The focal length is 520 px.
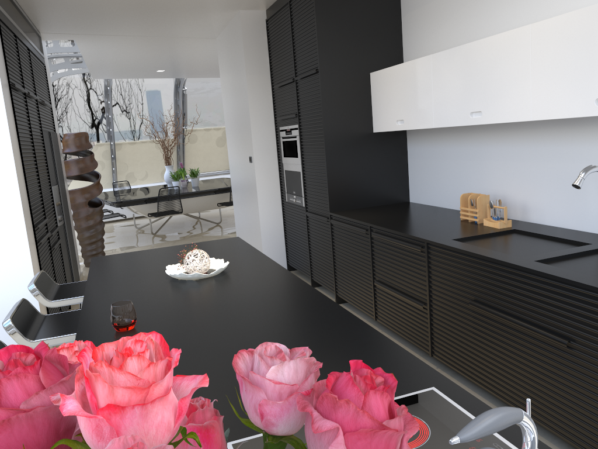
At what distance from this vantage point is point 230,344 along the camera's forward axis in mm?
1780

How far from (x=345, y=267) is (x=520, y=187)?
158cm

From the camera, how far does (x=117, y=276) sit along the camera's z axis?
2.88 meters

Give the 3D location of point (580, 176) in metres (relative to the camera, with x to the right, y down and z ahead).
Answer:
(1.40, -0.24, 2.57)

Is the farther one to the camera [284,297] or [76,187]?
[76,187]

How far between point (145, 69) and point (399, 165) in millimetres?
6038

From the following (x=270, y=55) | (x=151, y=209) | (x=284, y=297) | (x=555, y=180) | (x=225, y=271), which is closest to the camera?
(x=284, y=297)

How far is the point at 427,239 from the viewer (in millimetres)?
3160

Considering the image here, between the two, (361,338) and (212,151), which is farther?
(212,151)

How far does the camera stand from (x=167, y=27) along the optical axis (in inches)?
236

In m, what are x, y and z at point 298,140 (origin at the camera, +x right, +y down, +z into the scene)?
(-0.01, -0.82, 5.09)

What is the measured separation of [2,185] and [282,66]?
9.42 ft

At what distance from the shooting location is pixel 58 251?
497cm

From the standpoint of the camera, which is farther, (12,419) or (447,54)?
(447,54)

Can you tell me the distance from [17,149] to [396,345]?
3321 mm

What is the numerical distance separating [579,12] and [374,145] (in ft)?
7.44

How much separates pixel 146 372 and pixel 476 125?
3.94m

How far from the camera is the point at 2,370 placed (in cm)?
27

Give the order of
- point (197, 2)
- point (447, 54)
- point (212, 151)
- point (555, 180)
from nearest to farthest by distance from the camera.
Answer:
point (555, 180) → point (447, 54) → point (197, 2) → point (212, 151)

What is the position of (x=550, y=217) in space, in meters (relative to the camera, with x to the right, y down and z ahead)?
(1.60, -0.05, 3.28)

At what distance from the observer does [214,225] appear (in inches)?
390

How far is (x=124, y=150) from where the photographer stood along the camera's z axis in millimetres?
11644

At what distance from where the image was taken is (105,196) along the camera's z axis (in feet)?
30.8
